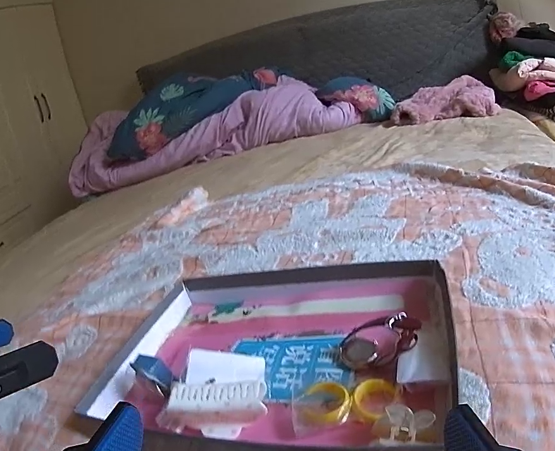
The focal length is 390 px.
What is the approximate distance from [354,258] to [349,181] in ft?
1.136

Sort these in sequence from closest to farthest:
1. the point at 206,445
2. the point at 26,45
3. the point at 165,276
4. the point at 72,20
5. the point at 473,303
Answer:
the point at 206,445 → the point at 473,303 → the point at 165,276 → the point at 26,45 → the point at 72,20

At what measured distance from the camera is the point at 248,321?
412 mm

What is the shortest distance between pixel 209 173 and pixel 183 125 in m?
0.387

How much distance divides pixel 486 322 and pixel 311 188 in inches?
20.99

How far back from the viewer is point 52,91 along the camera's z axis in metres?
2.474

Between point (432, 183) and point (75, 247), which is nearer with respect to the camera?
point (432, 183)

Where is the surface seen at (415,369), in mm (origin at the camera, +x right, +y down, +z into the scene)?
(100, 102, 255)

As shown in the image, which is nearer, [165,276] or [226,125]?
[165,276]

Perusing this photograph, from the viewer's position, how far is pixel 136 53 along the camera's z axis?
8.037 ft

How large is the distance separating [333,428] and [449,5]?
2139 mm

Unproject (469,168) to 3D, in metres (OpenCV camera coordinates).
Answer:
(0.399, -0.135, 0.750)

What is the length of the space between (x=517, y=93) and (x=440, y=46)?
0.510 metres

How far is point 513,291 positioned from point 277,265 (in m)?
0.300

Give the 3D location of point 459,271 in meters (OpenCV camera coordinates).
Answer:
(0.203, 0.045, 0.400)

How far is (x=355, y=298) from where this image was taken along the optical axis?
1.307 feet

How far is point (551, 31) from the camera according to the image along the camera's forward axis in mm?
1384

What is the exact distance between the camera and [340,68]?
194.1 cm

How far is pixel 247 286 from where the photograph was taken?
446 millimetres

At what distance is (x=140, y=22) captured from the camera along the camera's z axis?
2353mm

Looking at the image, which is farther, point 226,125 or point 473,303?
point 226,125

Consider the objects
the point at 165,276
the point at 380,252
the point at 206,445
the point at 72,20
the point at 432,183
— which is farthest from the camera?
the point at 72,20

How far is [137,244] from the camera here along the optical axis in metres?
0.764
